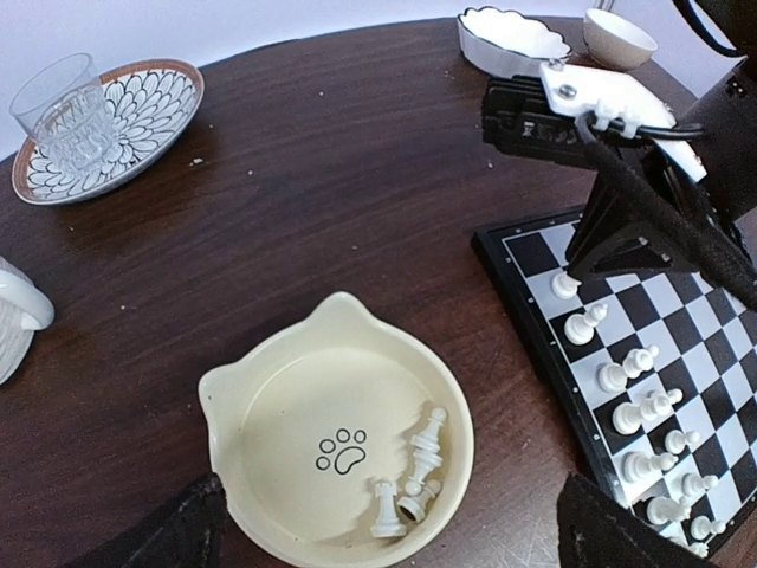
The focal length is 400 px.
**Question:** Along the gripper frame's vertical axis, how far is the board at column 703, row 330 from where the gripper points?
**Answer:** Shift 3.9 cm down.

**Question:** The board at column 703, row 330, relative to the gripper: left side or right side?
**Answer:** My answer: right.

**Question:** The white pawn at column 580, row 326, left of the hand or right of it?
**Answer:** For the white pawn at column 580, row 326, it's right.

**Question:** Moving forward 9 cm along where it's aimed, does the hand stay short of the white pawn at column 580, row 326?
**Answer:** yes

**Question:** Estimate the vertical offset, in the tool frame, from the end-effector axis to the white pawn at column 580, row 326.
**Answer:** Shift 2.4 cm down.

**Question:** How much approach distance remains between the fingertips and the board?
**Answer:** Something like 15.0 cm.

